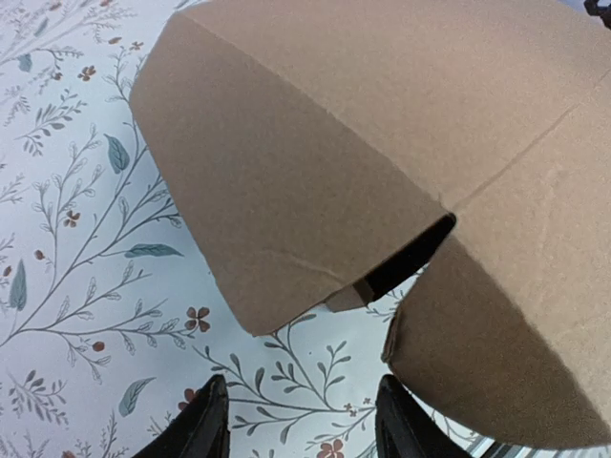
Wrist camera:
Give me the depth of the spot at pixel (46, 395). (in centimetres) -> About 13.4 centimetres.
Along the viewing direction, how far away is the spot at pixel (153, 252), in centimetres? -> It's about 17.0 centimetres away.
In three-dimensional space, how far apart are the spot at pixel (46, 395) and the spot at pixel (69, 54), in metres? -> About 0.264 metres, straight-line.
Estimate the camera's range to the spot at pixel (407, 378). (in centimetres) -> Estimated at 7.8 centimetres.
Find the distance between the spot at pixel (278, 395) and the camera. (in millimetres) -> The depth is 156 millimetres.
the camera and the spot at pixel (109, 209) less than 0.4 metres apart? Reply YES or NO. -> YES
